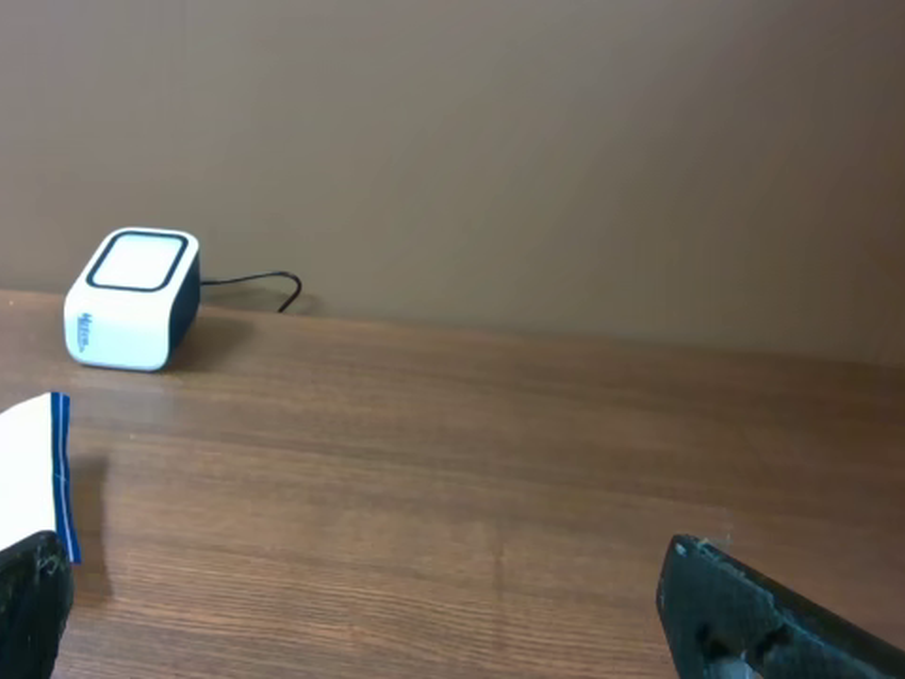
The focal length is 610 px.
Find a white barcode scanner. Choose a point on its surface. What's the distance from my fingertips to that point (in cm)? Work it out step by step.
Where the fingertips would meet: at (364, 562), depth ~ 9.5 cm
White barcode scanner: at (134, 293), depth ~ 50.0 cm
Ahead = object depth - fingertip depth = 50.0 - 9.5 = 40.5 cm
Right of the fingertips ~ -18.9 cm
Down from the fingertips ~ -7.1 cm
Straight-line distance = sqrt(ahead**2 + right**2 + down**2) = sqrt(40.5**2 + (-18.9)**2 + (-7.1)**2) = 45.3 cm
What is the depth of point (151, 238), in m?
0.553
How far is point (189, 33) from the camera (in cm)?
54.0
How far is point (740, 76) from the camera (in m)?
0.515
